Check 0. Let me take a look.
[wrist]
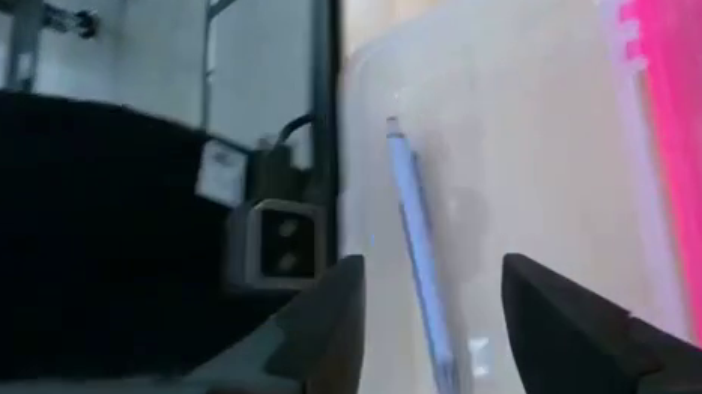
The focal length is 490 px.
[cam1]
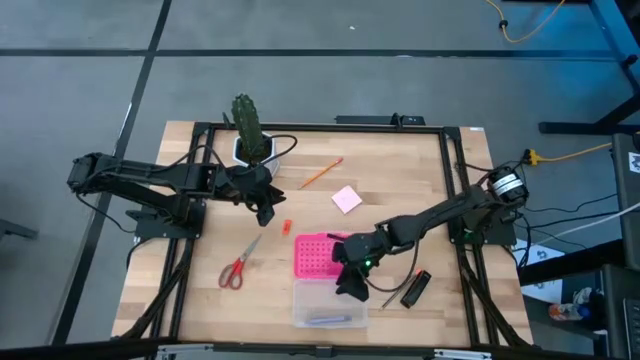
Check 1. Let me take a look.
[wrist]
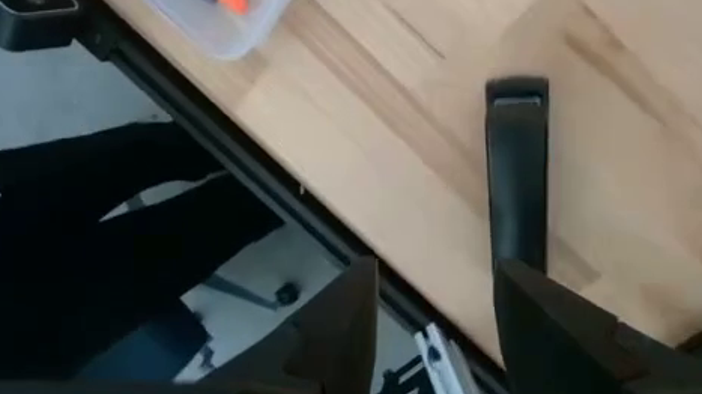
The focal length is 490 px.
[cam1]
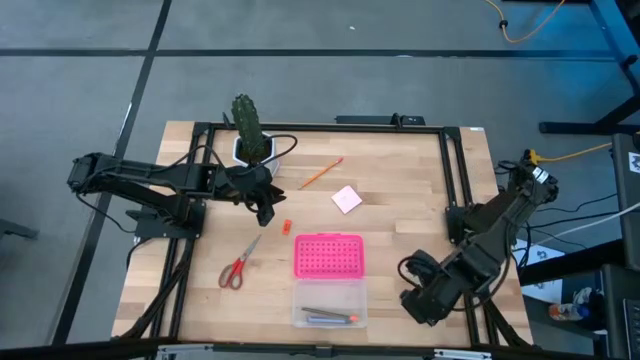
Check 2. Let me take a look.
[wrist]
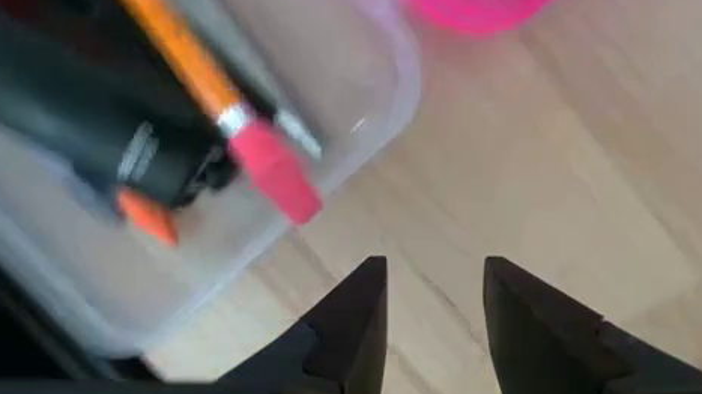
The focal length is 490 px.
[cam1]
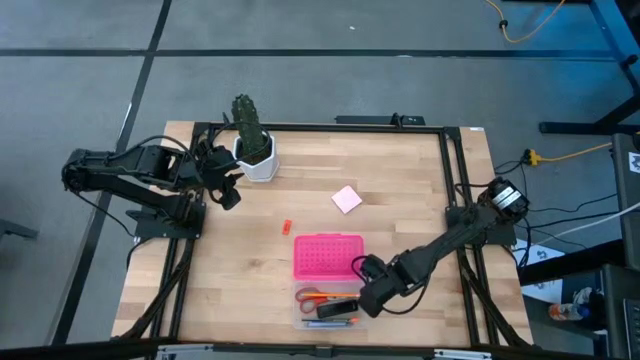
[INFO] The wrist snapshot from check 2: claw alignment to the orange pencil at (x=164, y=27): 76 mm to the left, 52 mm up
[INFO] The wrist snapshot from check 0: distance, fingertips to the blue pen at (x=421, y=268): 126 mm
